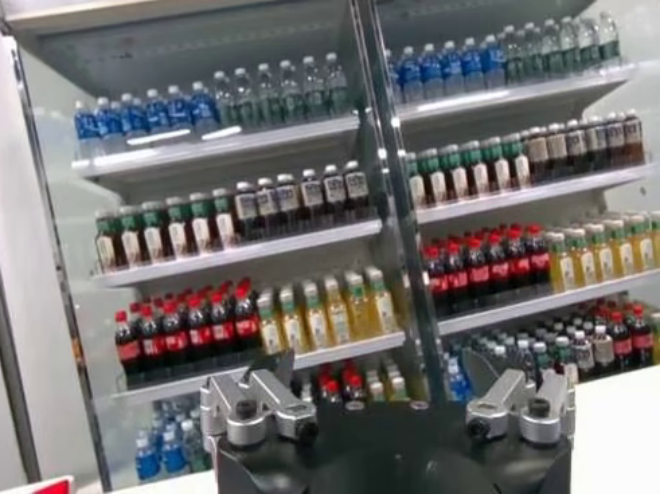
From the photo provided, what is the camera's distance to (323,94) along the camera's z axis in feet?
4.612

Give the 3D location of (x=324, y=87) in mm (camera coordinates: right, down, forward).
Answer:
(-15, -499, 1400)

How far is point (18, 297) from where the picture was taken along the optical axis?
1.951 meters

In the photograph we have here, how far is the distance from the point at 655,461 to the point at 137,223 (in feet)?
4.432

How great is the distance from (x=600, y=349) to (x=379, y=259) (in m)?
0.778

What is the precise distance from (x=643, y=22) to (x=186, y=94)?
1498mm

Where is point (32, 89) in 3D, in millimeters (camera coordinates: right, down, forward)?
(-823, -438, 1268)

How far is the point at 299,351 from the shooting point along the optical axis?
1.372 m

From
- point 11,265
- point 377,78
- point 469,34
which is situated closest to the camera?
point 377,78

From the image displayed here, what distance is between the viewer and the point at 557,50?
4.778ft

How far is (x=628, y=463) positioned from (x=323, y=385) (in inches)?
42.46

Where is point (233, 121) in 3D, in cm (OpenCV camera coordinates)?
(-30.2, -39.4, 141.4)

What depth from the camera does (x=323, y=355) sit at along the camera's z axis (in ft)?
4.410

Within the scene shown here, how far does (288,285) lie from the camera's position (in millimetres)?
1508

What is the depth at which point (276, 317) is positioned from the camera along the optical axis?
1.383 meters

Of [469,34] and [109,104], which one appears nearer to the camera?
[109,104]

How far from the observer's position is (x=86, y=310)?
130.4 cm

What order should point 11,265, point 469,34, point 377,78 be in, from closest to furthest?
point 377,78
point 469,34
point 11,265

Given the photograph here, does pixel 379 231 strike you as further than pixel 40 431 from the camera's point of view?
No

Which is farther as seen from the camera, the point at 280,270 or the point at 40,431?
the point at 40,431

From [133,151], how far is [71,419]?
1308mm

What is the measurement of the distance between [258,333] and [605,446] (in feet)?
3.493

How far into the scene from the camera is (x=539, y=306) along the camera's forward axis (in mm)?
1380
